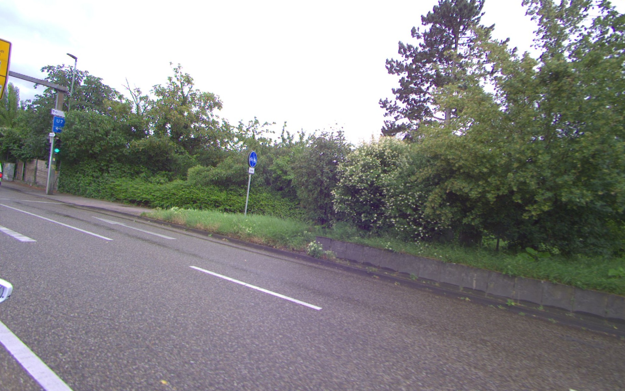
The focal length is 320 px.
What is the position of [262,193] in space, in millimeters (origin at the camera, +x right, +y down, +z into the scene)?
(-2917, -610, 18146)

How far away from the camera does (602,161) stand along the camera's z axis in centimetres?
576

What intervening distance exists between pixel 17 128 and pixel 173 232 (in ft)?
94.7

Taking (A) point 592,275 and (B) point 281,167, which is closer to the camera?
(A) point 592,275

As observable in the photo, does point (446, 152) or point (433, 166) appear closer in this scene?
point (446, 152)

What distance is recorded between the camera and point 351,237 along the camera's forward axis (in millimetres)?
9256

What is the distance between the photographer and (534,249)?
7.62 m

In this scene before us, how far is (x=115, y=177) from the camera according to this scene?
19.7 m

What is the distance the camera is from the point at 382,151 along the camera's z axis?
9.50 metres

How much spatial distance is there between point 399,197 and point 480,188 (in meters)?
2.04

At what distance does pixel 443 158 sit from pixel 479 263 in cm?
250

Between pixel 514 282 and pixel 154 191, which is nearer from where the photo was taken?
pixel 514 282

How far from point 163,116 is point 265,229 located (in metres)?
14.2

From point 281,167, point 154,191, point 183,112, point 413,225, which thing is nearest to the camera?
point 413,225

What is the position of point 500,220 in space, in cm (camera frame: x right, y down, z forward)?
(446, 38, 767)

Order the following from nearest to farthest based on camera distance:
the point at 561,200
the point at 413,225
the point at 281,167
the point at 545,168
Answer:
the point at 545,168 → the point at 561,200 → the point at 413,225 → the point at 281,167

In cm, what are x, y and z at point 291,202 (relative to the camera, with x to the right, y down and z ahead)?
(-126, -11, 1801)

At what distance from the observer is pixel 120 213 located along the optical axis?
554 inches

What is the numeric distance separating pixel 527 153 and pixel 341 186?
4.59 m

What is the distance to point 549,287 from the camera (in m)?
6.61

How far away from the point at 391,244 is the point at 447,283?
156cm

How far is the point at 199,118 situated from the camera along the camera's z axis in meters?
23.0

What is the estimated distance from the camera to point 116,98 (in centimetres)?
2069
